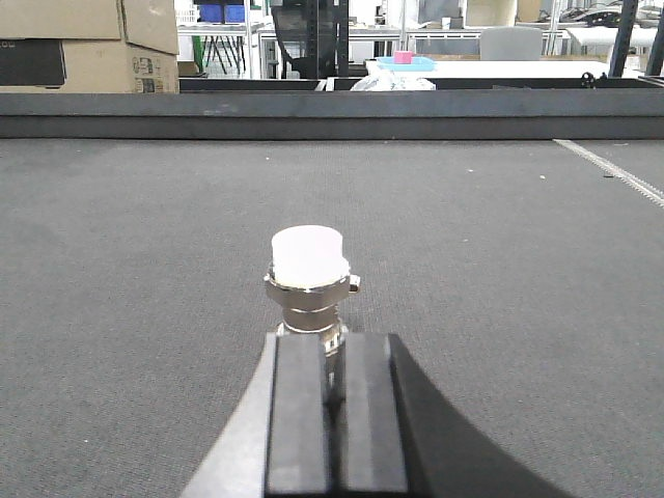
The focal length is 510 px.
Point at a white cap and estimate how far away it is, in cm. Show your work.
Pixel: (307, 256)
Edge pixels: (273, 258), (342, 255)
Span in the image = √((342 − 273)² + (258 − 255)²) = 69 px
Actual span ≈ 4.2 cm
Distance = focal length × actual span / span in the image = 510 × 4.2 / 69 = 31.0 cm
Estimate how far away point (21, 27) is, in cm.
86.5
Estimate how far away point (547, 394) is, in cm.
30.5
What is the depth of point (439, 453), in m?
0.07
